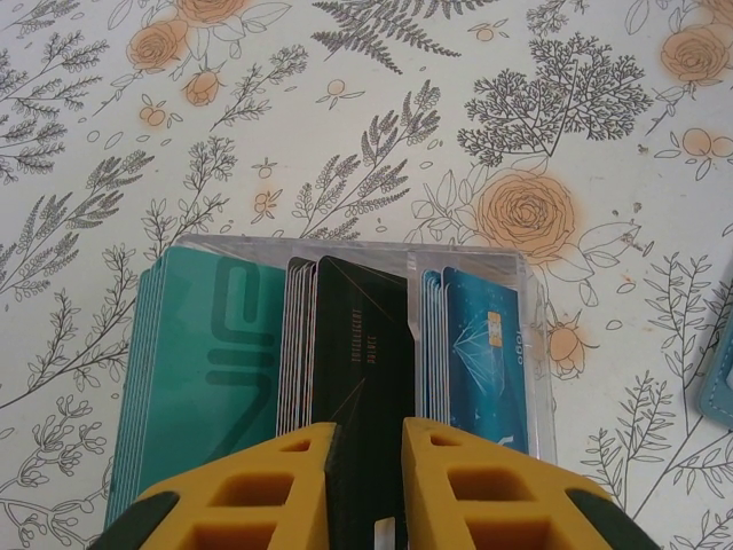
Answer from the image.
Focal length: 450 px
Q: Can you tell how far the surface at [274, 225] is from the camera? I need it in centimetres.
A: 19.5
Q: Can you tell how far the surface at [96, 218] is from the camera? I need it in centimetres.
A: 20.5
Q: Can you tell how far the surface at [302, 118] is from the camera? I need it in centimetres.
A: 20.7
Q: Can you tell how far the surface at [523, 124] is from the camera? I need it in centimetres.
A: 19.5
